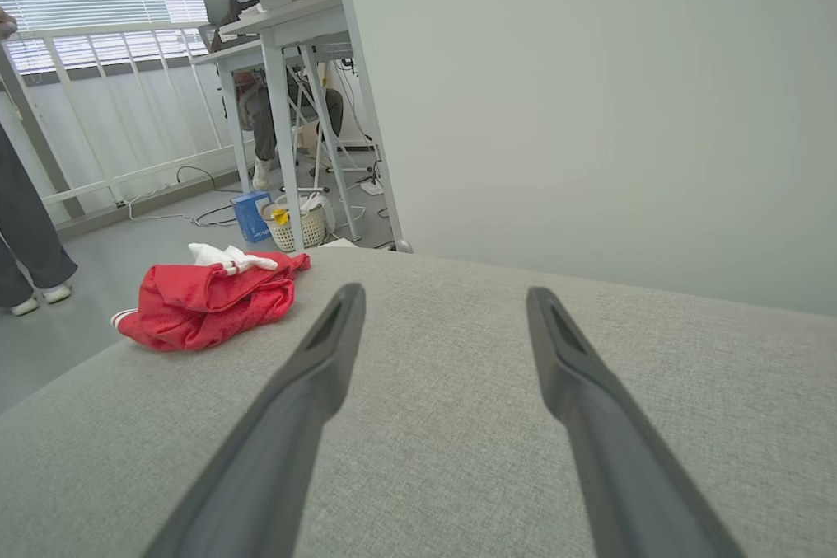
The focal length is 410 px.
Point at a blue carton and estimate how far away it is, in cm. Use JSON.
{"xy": [250, 202], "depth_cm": 162.3}
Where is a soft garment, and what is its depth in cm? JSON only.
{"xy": [203, 303], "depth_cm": 35.3}
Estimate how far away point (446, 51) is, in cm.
60.3
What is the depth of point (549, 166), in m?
0.58
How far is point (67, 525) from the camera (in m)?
0.25
